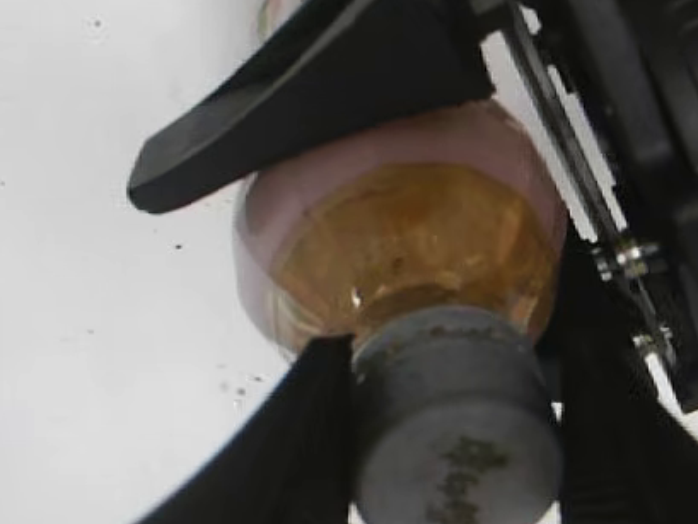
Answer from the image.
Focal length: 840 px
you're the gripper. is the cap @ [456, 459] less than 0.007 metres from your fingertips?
No
